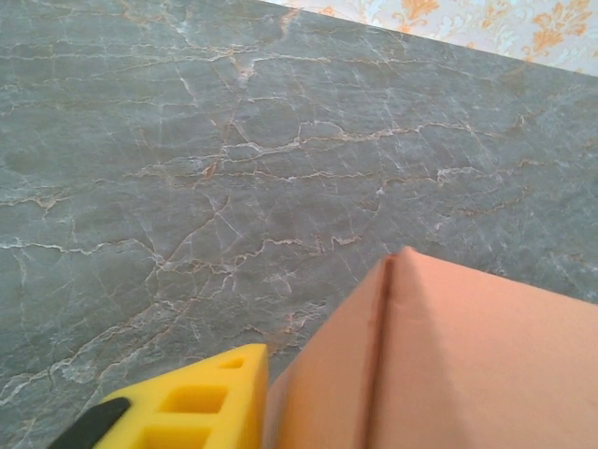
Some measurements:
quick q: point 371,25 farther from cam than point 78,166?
yes
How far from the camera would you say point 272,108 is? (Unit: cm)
around 21.7cm
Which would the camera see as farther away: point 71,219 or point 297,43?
point 297,43
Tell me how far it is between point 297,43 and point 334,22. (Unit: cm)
around 5.2cm
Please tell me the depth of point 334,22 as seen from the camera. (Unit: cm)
around 28.8cm
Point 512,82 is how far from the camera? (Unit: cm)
around 32.7cm
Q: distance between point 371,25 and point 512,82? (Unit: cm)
around 14.0cm
